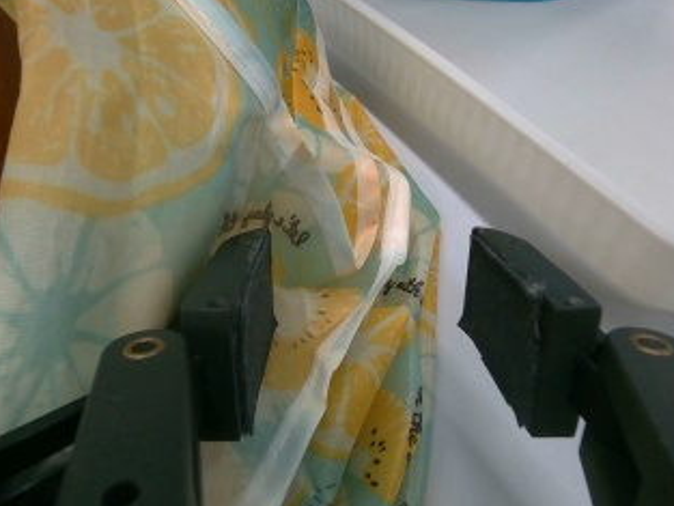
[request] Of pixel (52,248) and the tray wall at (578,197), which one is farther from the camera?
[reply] That's the tray wall at (578,197).
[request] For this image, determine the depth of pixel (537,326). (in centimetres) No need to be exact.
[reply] 7 cm from the camera.
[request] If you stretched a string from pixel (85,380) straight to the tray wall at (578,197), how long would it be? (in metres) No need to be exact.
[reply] Best guess: 0.13 m.
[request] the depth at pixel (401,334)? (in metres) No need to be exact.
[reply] It's roughly 0.12 m from the lens.
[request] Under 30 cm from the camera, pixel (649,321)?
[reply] yes
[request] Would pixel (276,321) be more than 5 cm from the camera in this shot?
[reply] yes
